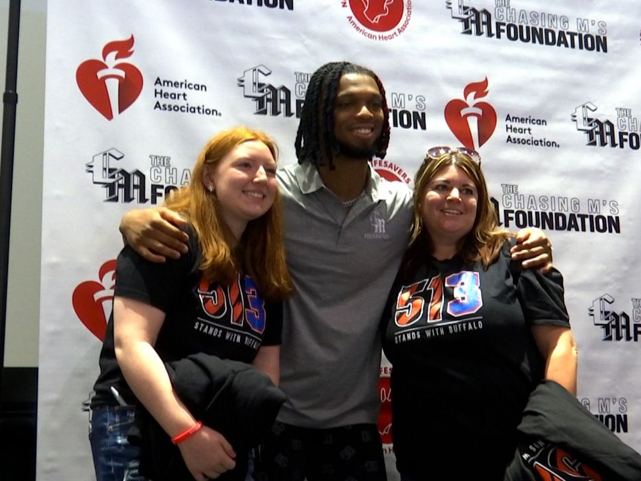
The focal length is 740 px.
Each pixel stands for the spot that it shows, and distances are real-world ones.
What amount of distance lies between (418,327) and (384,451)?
75cm

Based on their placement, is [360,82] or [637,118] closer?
[360,82]

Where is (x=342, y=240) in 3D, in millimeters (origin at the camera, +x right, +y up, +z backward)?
(63, 1, -2105)

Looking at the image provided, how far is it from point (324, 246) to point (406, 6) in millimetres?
1139

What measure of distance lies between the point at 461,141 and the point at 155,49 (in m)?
1.14

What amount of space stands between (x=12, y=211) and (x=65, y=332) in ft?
1.73

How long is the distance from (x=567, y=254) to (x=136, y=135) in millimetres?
1646

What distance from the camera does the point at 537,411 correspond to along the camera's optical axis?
1813mm

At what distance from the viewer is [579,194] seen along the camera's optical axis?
2.87 metres

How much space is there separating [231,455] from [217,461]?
37 mm

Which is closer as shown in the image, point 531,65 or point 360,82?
point 360,82

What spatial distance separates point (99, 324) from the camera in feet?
7.46

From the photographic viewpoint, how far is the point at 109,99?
235 cm

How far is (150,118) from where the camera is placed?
7.84 feet

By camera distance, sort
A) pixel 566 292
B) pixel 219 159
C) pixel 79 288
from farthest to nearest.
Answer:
pixel 566 292
pixel 79 288
pixel 219 159

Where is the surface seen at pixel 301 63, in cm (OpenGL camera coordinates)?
(-7, 62, -258)

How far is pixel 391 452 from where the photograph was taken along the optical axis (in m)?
2.55

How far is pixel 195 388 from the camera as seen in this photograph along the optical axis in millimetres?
1560

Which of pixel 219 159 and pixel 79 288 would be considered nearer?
pixel 219 159

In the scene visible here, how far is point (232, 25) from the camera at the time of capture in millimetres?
2513

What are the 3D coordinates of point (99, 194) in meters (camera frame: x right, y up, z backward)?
(-0.69, 0.14, -2.31)

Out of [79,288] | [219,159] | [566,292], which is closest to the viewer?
[219,159]

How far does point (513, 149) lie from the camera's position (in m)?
2.80
